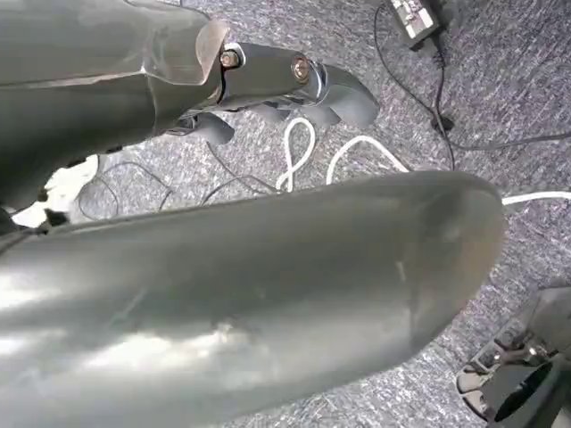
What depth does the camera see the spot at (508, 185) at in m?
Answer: It's about 0.534 m away.
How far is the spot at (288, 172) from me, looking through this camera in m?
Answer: I'd say 0.760 m.
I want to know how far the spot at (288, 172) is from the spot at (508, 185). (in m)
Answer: I get 0.381 m.
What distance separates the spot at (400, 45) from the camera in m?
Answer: Approximately 0.619 m.
